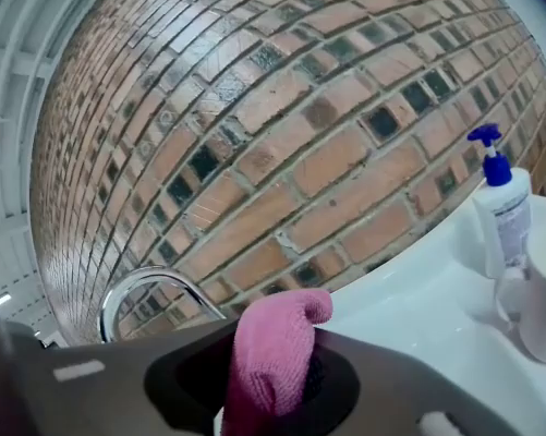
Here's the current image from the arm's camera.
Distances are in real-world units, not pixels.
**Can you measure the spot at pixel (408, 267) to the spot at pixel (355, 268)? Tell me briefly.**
Close to 7.8 cm.

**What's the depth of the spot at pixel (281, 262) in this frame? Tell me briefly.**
25.1 cm, roughly.

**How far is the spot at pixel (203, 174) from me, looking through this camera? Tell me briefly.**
Close to 24.6 cm.

